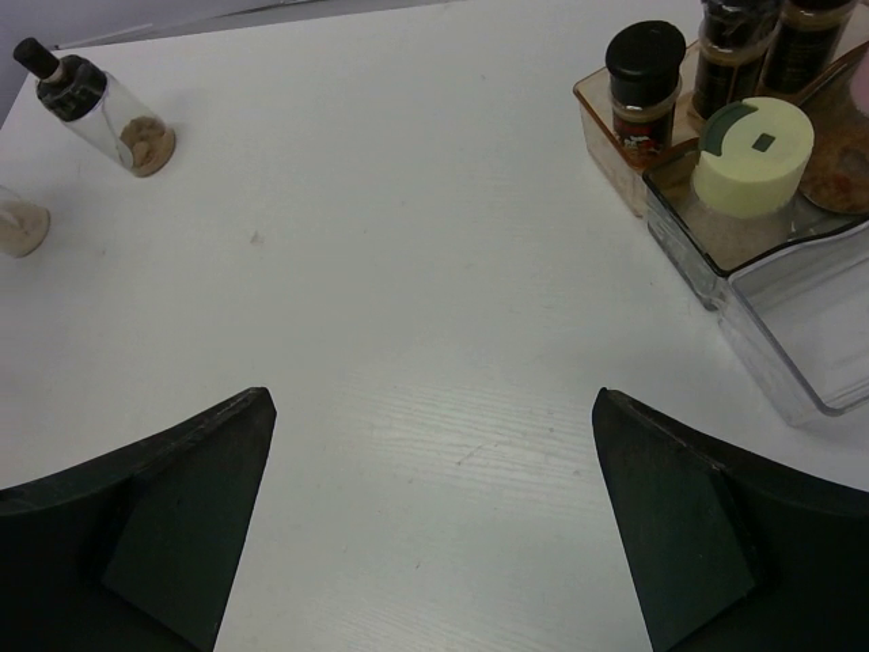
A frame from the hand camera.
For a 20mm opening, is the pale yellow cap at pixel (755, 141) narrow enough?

no

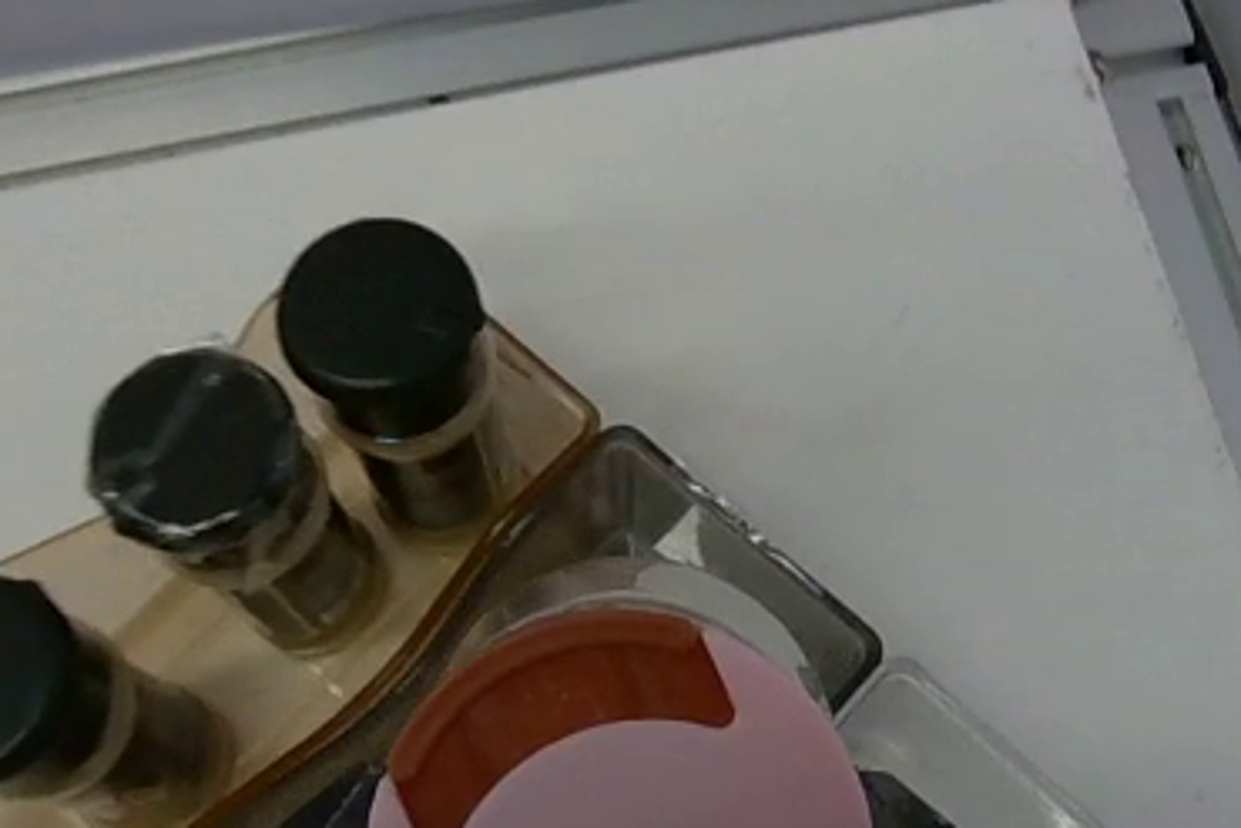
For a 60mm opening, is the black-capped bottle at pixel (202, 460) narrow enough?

yes

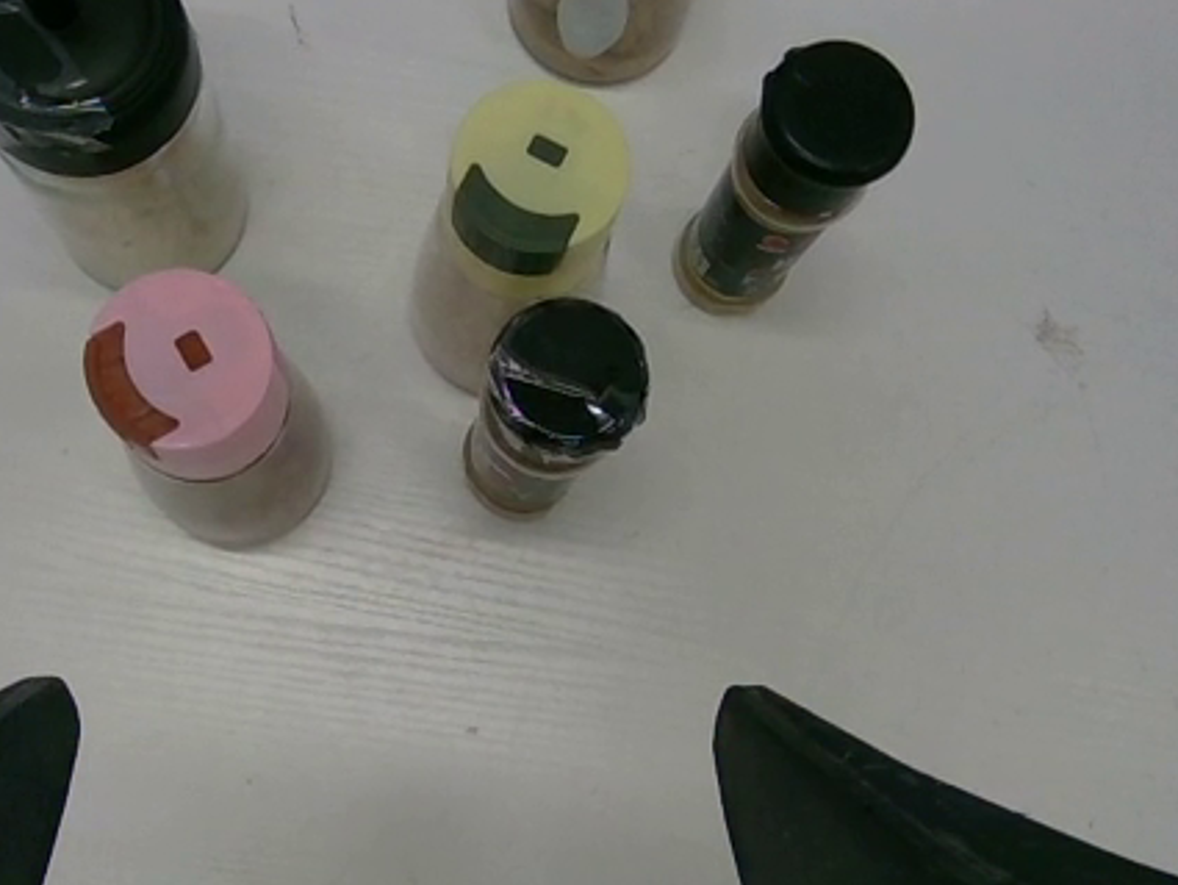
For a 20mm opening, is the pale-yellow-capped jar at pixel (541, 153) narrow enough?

no

